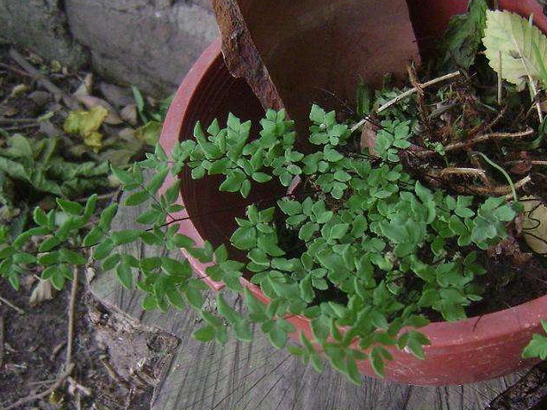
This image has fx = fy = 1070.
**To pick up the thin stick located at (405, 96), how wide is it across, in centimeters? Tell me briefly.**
Looks like 0.5 centimetres.

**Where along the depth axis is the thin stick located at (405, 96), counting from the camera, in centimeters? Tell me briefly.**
Somewhere near 71.8 centimetres.

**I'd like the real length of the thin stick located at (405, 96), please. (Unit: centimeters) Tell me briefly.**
It's 8.4 centimetres long.

